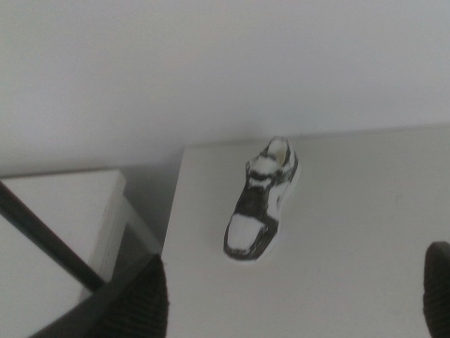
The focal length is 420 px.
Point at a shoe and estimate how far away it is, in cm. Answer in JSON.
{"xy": [261, 211], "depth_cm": 47.9}
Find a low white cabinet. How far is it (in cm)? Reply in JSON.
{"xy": [80, 214], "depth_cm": 58.3}
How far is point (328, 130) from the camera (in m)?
0.604
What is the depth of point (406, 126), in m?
0.598
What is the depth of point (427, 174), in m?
0.552
